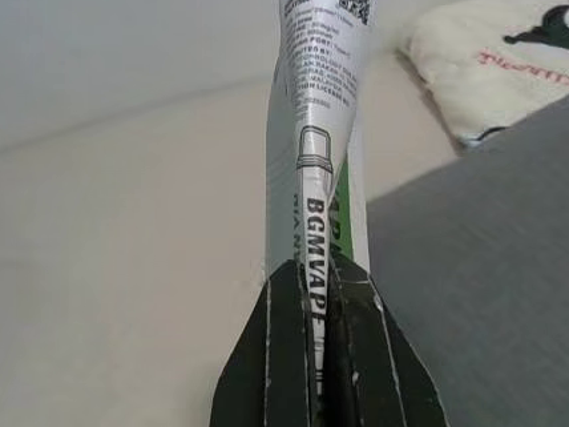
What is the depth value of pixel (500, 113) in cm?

around 66 cm

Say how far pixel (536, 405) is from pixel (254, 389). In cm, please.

around 26 cm

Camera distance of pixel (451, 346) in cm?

around 32 cm

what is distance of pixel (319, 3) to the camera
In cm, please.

around 12 cm

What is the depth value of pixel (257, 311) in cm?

around 8 cm

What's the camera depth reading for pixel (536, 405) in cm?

around 28 cm

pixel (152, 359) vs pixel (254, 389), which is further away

pixel (152, 359)

